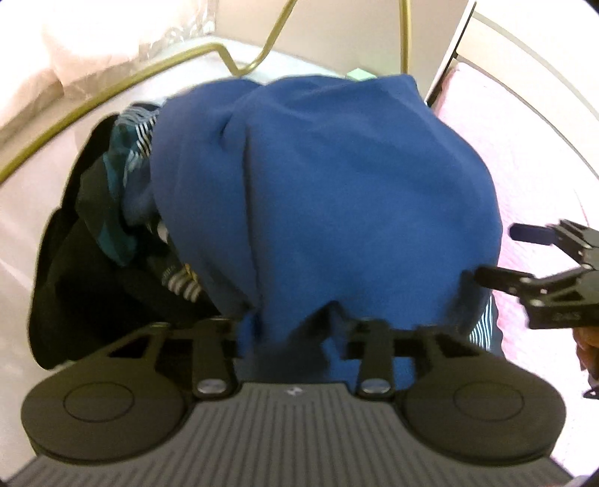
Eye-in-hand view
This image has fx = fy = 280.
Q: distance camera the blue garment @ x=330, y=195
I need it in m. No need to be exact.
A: 0.17 metres
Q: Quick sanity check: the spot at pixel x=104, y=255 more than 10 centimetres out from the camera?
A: yes
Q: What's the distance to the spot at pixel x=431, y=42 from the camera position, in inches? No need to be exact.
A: 16 inches
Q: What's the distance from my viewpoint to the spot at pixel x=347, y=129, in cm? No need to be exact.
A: 20 centimetres
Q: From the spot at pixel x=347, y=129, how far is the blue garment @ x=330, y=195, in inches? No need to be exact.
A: 3 inches
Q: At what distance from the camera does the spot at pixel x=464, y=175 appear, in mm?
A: 201 millimetres
